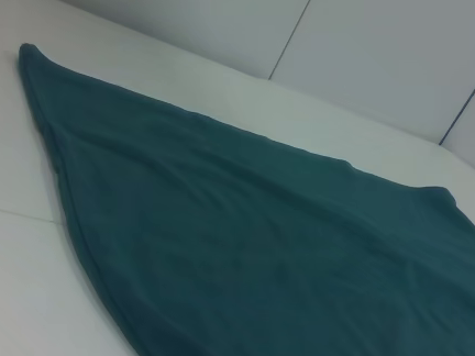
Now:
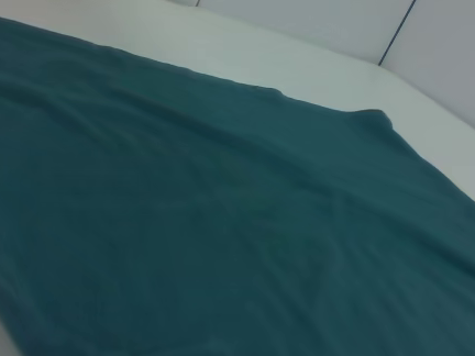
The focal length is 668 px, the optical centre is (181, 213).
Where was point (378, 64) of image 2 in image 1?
[439, 144]
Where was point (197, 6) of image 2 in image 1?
[269, 79]
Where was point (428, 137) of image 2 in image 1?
out of view
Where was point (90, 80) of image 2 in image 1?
[183, 142]
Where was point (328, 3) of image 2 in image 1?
[393, 84]
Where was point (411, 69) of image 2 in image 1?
[472, 151]
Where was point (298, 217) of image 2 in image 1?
[372, 281]
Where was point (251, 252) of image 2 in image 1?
[332, 308]
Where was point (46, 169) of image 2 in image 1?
[153, 219]
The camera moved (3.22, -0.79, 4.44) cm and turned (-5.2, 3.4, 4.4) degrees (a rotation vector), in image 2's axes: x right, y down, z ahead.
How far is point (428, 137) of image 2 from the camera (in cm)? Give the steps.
In image 1: out of view, so can't triangulate
Estimated depth ≈ 83.6 cm
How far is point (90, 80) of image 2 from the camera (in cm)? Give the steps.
In image 1: (183, 142)
Lens distortion: small
With the camera's turn undone = (183, 142) rotated by (5.2, -3.4, -4.4) degrees = (135, 81)
Parallax in x = 135 − 90 = 45 px
Pixels from centre = 135 − 181 = -46 px
Depth = (focal length × move right − pixels from centre × move ahead) / parallax = (668 × 3.22 − (-46) × 4.44) / 45 = (2150.96 − (-204.24)) / 45 = 2355.2 / 45 = 52.3 cm
